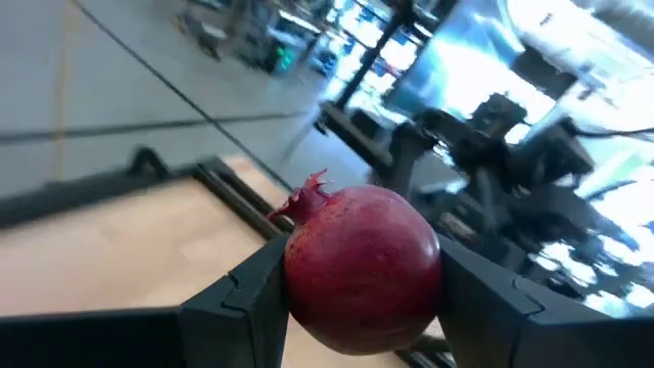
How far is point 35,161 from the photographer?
1510 millimetres

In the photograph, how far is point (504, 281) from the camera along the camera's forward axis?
71 millimetres

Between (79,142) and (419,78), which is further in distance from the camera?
(79,142)

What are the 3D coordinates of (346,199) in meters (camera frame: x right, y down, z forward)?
(0.005, 0.003, 0.091)

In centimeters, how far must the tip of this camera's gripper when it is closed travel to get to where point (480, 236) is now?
24.4

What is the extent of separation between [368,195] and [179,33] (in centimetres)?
468.8

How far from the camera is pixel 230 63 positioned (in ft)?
13.856

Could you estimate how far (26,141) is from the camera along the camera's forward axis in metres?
1.561

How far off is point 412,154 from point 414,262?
0.607 metres

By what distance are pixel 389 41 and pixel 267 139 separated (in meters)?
2.210

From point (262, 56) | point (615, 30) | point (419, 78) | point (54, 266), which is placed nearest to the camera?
point (54, 266)

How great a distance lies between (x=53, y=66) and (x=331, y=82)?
13.741ft

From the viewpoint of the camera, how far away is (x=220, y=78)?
3.621 metres

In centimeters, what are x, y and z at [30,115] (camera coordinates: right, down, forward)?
(-155.9, -37.6, 170.3)

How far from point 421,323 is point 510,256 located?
260 mm

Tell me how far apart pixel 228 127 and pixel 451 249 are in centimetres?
294.9

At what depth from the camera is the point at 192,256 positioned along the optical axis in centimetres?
50.2

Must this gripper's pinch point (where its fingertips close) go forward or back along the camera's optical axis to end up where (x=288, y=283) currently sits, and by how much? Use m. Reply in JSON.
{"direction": "back", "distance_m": 0.022}

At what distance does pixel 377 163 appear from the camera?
1007 millimetres

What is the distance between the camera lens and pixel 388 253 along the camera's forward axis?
3.23 inches

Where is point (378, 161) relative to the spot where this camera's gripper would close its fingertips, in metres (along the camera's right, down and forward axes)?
(0.138, -0.098, 0.893)

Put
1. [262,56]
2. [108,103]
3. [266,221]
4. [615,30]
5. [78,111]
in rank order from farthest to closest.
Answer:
[262,56]
[615,30]
[108,103]
[78,111]
[266,221]

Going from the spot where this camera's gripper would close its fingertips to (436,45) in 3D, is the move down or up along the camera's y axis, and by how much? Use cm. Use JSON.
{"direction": "up", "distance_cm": 39.1}

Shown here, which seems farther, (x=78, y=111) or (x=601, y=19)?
(x=601, y=19)

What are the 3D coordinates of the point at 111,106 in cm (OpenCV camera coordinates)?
(-143.0, -52.7, 215.0)

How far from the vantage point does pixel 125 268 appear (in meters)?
0.426

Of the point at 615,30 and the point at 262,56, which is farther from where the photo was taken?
the point at 262,56
